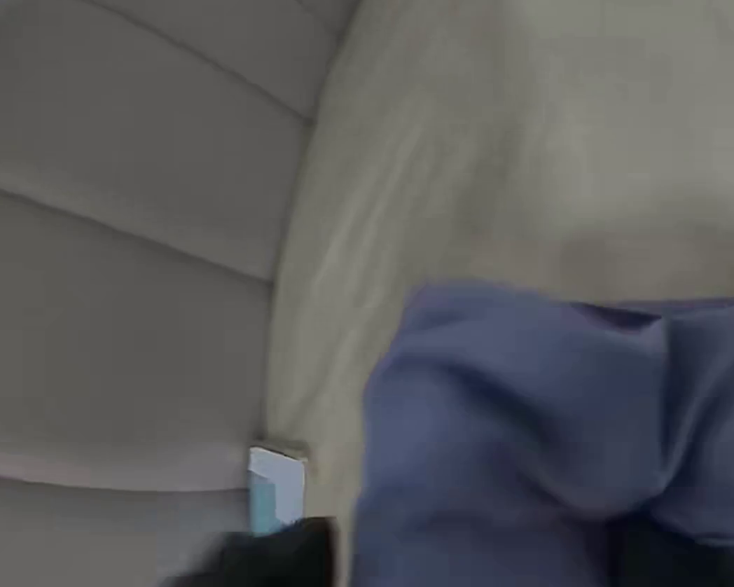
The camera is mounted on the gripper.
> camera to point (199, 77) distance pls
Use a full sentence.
Point (199, 77) lies at roughly 27.4cm from the camera.
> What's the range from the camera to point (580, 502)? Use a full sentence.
In this image, the depth of point (580, 502) is roughly 7.2cm.
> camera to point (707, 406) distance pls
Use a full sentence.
Point (707, 406) has a depth from the camera of 6.8cm.
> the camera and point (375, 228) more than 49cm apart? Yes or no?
no
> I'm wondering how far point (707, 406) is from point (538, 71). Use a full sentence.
The distance of point (538, 71) from point (707, 406) is about 17.5cm.
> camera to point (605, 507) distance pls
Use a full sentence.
The range from the camera to point (605, 507) is 7.0cm.
